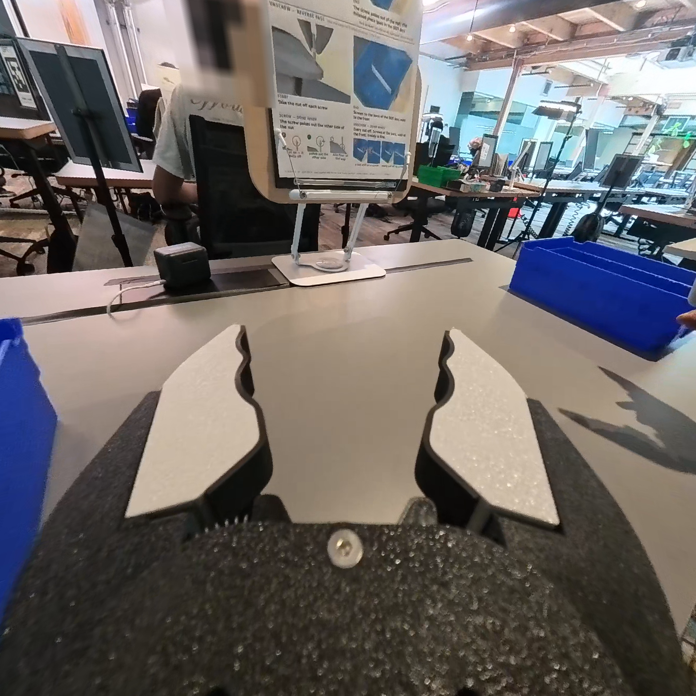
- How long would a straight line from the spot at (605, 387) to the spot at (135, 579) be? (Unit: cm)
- Estimated: 53.2 centimetres.
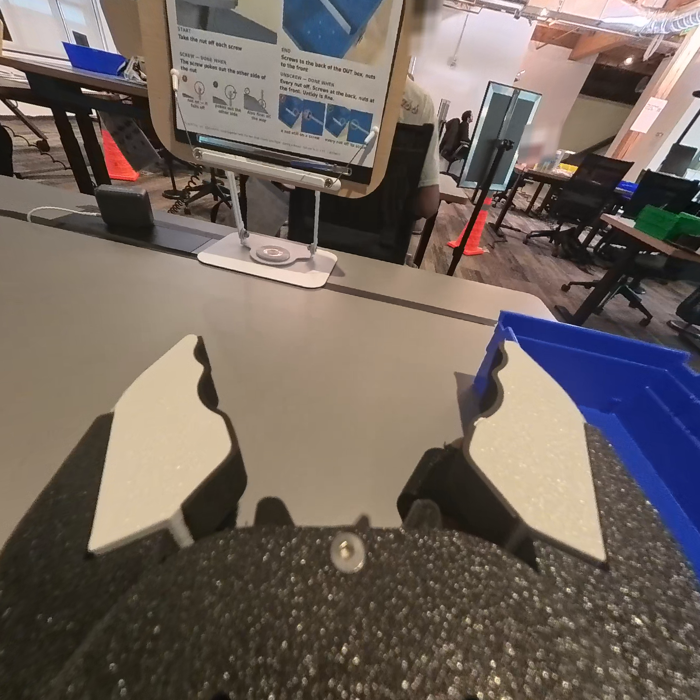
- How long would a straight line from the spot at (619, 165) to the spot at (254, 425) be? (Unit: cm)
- Estimated: 432.2 centimetres.
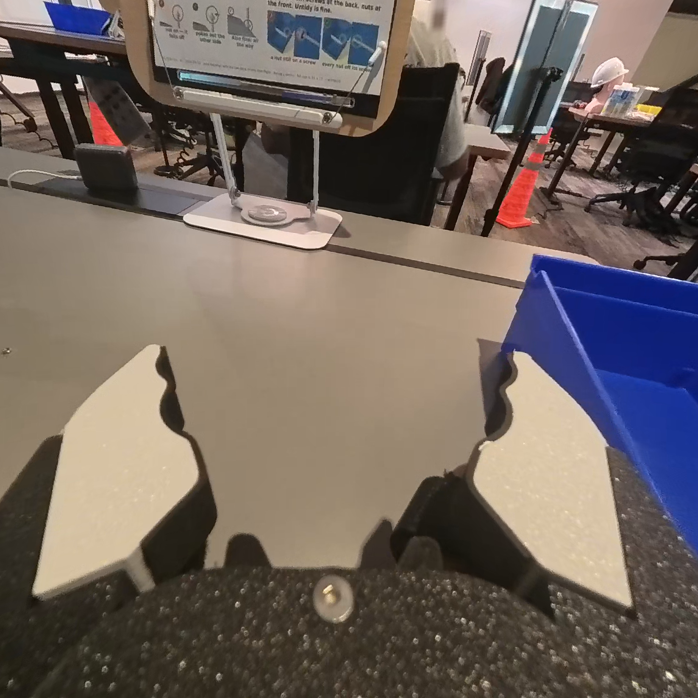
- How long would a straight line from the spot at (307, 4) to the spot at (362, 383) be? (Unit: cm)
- Estimated: 42.0 centimetres.
